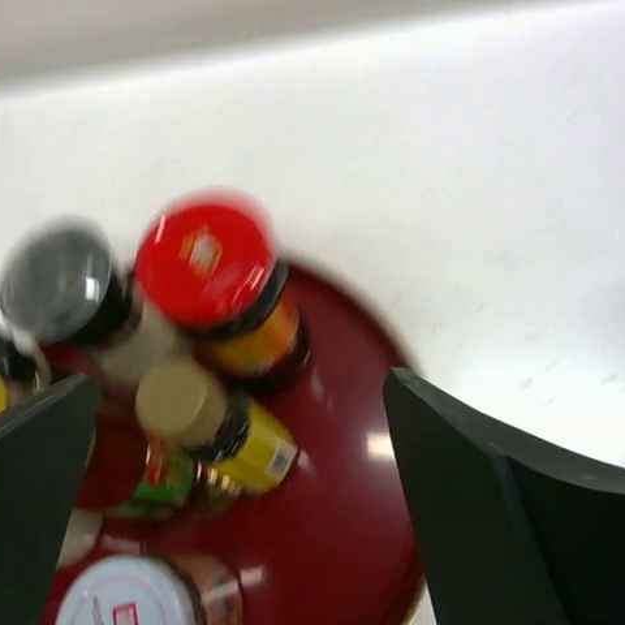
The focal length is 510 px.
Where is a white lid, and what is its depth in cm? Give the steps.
Pixel: (125, 589)
Endpoints: (69, 590), (186, 590)
Apparent span = 186 - 69 = 117 px
True span ≈ 5.3 cm
Depth = focal length * true span / apparent span = 510 * 5.3 / 117 = 23.1 cm
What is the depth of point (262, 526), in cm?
31.4
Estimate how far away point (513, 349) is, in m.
0.322
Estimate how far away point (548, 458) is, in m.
0.081
